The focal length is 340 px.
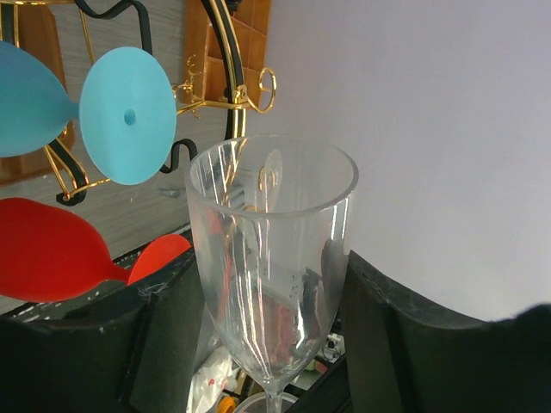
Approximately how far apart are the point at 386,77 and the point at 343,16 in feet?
0.549

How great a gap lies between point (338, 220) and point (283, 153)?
0.050m

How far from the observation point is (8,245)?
0.830 ft

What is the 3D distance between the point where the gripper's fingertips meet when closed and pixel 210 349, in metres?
0.982

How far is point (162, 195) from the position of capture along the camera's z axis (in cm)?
66.0

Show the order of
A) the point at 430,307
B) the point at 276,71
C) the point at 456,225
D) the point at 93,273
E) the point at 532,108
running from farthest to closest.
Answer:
the point at 276,71, the point at 456,225, the point at 532,108, the point at 93,273, the point at 430,307

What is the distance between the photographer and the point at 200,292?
119mm

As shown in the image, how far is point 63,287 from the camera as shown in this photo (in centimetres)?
25.4

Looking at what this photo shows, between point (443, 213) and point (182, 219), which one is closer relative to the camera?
point (182, 219)

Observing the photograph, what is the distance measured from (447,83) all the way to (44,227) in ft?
2.524

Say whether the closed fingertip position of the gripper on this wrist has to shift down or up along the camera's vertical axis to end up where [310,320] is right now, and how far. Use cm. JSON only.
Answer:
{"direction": "down", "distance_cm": 2.1}

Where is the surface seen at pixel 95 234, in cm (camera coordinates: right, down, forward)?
(-14.8, 2.2, 27.7)

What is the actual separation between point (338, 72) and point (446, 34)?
232mm

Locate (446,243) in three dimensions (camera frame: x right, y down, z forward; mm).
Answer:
(412, 86, 810)

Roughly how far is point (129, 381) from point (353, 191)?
72mm

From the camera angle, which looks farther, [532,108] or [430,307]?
[532,108]

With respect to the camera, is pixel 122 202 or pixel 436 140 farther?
pixel 436 140

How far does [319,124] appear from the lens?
0.841 meters

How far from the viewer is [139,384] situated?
0.221 feet

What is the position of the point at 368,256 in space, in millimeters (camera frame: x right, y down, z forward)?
(246, 129, 892)

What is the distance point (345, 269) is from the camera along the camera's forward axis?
11.2cm

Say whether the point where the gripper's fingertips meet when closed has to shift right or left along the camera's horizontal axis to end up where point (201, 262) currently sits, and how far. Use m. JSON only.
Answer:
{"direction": "left", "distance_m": 0.021}

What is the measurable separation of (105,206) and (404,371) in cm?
55.7

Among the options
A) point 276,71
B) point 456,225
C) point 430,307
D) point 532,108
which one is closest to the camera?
point 430,307

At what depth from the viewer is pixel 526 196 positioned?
72.2 centimetres

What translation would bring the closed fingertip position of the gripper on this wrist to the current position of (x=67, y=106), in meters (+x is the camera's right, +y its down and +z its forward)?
(-0.125, -0.079, 0.054)

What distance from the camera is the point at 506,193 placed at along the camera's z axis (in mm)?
733
